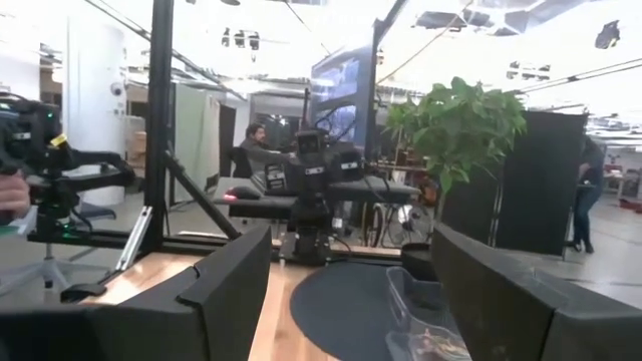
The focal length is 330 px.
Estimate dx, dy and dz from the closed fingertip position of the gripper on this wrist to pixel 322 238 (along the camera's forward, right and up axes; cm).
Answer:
(70.1, -1.0, -11.9)

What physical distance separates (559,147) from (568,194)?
23.16 inches

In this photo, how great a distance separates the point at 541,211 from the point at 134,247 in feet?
15.296

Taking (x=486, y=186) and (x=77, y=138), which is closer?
(x=77, y=138)

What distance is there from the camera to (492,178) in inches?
166.05

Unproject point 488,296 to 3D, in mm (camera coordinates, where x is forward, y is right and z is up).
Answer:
(77, 39, -27)

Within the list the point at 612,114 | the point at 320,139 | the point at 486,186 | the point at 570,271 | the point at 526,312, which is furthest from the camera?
the point at 612,114

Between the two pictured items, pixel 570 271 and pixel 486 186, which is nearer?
pixel 570 271

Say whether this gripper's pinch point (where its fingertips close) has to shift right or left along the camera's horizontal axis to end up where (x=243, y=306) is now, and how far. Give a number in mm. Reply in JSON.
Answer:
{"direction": "left", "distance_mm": 30}

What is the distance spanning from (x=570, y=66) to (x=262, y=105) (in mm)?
4658

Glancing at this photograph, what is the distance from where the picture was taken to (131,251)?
68.8 cm

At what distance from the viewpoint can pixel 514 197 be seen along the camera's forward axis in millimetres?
4149

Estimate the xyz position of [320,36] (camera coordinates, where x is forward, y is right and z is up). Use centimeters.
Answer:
(471.6, -2.8, 211.7)

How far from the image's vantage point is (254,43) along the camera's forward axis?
512.5cm

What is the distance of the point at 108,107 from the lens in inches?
158.71

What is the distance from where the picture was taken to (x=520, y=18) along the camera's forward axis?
4684 millimetres

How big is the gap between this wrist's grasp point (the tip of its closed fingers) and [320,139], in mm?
543

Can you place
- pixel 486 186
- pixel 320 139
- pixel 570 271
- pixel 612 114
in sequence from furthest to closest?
pixel 612 114 → pixel 486 186 → pixel 570 271 → pixel 320 139

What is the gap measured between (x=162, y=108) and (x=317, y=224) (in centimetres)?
44.5

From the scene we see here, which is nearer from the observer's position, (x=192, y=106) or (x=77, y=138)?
(x=77, y=138)

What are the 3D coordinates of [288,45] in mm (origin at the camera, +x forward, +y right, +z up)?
(5134, -536, 2161)

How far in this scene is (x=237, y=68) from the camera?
17.187ft

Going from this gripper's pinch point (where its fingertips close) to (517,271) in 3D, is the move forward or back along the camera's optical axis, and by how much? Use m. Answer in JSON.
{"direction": "back", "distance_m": 0.036}

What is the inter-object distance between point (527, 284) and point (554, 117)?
483.5 cm

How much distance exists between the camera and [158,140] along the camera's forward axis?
0.740 meters

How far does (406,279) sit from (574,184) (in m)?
4.563

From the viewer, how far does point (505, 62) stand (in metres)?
4.906
